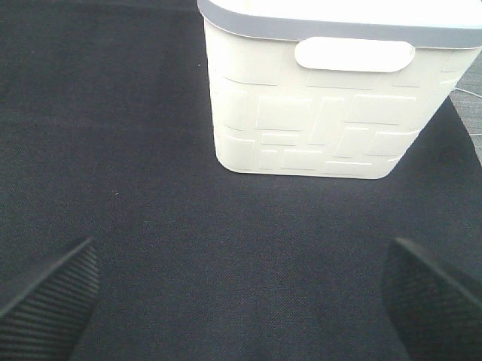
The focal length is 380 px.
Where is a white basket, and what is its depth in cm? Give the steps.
Position in the image: (332, 112)
Opposite edges: (210, 89), (452, 89)
Span in pixels = 452 - 210 = 242 px
Physical span ≈ 20.4 cm
Depth = focal length · physical span / span in pixels = 380 · 20.4 / 242 = 32.0 cm
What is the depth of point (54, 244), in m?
0.35
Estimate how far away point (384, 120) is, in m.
0.34
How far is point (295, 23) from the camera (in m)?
0.27
